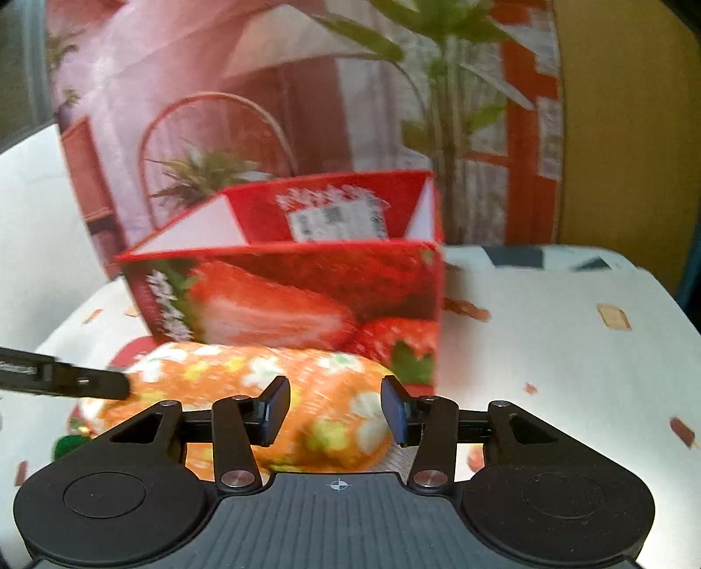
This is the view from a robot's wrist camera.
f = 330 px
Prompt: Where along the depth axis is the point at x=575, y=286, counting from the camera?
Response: 13.6 inches

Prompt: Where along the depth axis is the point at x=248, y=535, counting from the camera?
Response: 1.7 inches

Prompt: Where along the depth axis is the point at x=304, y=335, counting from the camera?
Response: 10.6 inches

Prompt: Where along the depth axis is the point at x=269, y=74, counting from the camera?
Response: 19.1 inches

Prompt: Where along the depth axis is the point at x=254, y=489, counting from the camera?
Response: 2.2 inches

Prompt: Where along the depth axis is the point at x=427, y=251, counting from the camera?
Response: 7.8 inches

